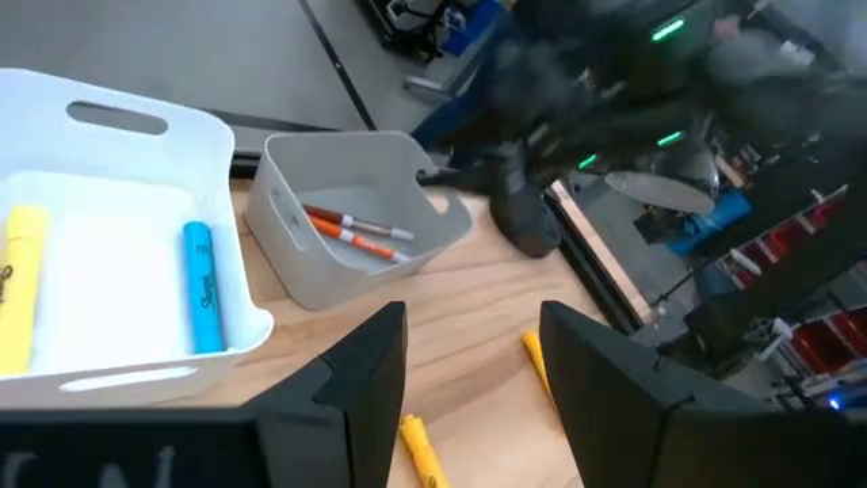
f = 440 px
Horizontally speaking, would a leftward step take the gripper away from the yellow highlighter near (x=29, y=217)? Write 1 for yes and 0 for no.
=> 0
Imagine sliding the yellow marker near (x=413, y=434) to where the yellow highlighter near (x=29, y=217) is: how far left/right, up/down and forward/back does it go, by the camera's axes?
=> left: 9.3 in, up: 6.7 in, back: 3.2 in
